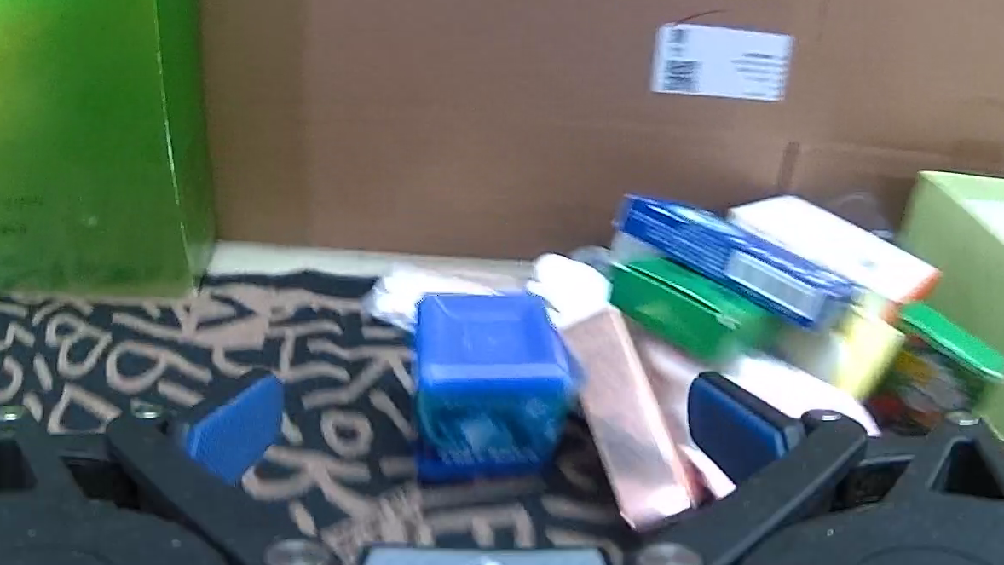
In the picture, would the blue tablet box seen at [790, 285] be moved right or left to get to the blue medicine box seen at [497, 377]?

Left

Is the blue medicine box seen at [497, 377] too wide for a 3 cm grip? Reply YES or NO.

YES

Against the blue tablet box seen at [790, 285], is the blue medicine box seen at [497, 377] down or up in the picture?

Down

